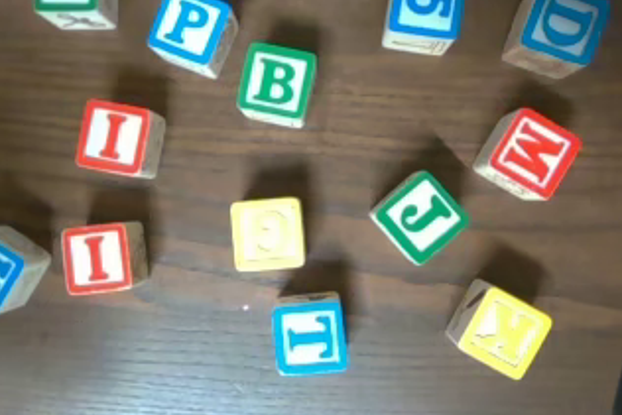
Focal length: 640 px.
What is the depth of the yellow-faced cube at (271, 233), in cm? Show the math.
Actual size ≈ 3.0 cm
Edge pixels: (232, 238), (301, 231)
Apparent size = sqrt((301 - 232)^2 + (238 - 231)^2) = 69 px
Depth = focal length * actual size / apparent size = 640 * 3.0 / 69 = 27.8 cm
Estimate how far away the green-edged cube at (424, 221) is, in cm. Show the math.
Actual size ≈ 3.2 cm
Edge pixels: (394, 188), (444, 244)
Apparent size = sqrt((444 - 394)^2 + (244 - 188)^2) = 75 px
Depth = focal length * actual size / apparent size = 640 * 3.2 / 75 = 27.3 cm
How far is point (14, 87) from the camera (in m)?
0.321
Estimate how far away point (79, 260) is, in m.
0.285
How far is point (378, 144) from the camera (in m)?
0.304
